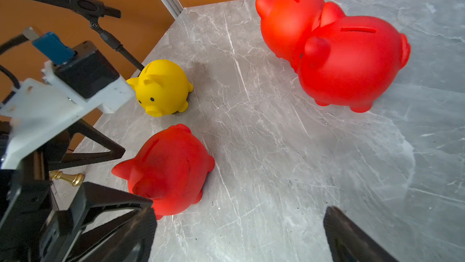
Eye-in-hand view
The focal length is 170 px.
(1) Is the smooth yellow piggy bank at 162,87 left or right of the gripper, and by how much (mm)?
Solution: Left by 151 millimetres.
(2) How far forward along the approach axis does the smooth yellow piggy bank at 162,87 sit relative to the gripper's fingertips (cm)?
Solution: 26 centimetres.
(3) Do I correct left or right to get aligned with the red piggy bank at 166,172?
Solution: Left.
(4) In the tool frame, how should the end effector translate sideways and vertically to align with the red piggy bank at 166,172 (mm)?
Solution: Left by 94 millimetres, then down by 65 millimetres.
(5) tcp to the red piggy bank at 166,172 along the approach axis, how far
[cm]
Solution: 10 centimetres.
